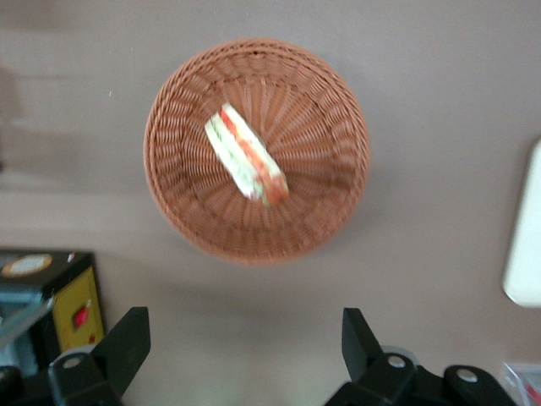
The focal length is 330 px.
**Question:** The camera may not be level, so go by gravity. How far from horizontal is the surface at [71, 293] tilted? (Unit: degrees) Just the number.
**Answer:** 87

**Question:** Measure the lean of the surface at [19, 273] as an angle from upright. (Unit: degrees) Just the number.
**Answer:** 0

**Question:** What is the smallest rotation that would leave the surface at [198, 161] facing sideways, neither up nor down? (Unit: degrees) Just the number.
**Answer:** 80

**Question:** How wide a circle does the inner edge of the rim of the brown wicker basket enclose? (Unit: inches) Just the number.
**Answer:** 10.8

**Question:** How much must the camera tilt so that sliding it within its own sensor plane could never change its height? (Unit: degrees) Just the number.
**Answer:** 17

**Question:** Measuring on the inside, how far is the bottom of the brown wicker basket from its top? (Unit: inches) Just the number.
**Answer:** 1.7

